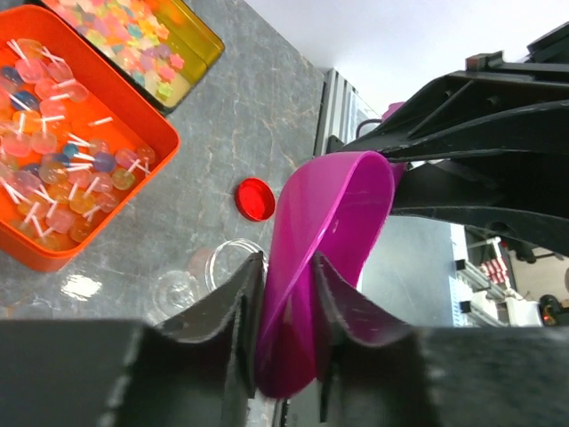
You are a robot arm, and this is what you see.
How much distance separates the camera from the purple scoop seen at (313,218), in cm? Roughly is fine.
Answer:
12
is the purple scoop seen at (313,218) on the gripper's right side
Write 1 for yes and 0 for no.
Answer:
1
